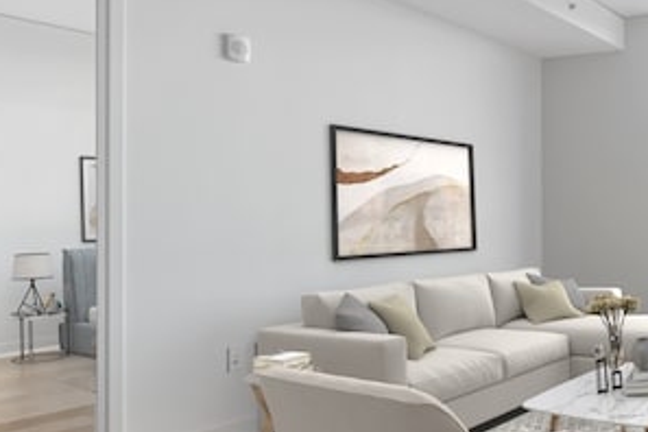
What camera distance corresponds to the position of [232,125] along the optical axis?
401 cm

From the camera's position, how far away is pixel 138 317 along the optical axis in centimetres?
357

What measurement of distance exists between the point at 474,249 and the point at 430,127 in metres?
1.07

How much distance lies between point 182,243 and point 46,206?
3.56m

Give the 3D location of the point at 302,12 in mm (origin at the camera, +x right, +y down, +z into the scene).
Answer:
(-114, -1172, 4416)

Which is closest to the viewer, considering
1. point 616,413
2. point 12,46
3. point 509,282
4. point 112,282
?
point 616,413

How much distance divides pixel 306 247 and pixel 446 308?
0.96 m

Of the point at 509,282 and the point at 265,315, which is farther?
the point at 509,282

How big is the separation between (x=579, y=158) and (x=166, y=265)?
13.8ft

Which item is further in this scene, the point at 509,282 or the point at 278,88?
the point at 509,282

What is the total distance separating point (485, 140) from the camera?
606cm

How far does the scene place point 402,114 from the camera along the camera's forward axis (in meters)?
5.18

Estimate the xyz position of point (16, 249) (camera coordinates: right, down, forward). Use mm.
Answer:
(-2552, 284, 6722)

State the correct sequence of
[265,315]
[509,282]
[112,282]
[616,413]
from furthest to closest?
[509,282], [265,315], [112,282], [616,413]

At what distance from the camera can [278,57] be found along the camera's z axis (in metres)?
4.27

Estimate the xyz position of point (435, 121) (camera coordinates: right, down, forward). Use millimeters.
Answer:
(820, -691, 5497)

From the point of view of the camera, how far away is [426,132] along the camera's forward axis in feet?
17.7

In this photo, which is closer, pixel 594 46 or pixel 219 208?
pixel 219 208

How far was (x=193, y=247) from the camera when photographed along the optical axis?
12.5ft

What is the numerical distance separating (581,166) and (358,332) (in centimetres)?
363

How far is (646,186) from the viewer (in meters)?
6.16

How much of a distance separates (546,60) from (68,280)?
4.53m

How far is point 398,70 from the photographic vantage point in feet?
16.9
